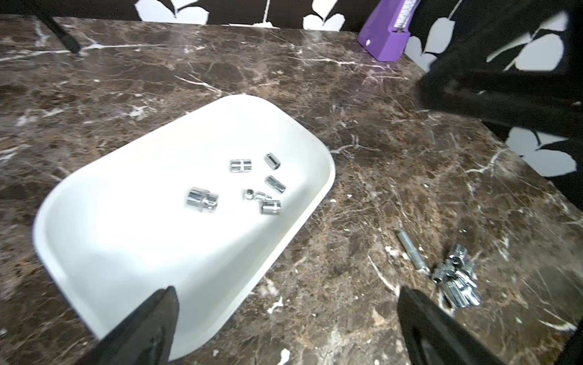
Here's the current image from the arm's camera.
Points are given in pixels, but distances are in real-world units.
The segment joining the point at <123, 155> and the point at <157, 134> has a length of 3 centimetres.
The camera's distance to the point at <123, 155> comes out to 21 centimetres.
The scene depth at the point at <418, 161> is 42 centimetres.
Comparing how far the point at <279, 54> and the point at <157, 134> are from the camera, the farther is the point at <279, 54>.
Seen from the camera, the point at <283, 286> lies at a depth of 25 centimetres.
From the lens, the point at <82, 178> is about 19 centimetres away.
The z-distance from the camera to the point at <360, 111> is 46 centimetres.
